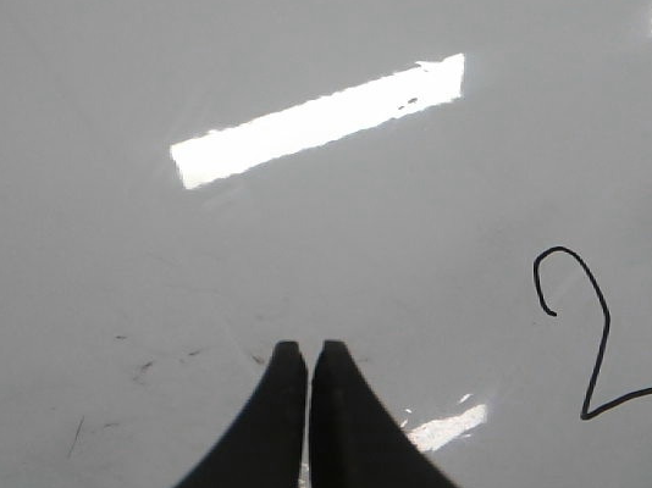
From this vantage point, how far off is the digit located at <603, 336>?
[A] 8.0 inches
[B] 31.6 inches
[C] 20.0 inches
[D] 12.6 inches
[D]

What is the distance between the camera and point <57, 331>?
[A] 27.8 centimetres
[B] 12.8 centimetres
[A]

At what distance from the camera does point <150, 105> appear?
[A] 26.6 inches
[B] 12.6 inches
[B]

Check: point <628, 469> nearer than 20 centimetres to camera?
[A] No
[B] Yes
[A]

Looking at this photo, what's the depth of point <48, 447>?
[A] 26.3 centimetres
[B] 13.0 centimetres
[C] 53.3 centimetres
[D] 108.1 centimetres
[A]

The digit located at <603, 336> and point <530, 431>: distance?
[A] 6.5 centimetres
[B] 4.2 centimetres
[A]

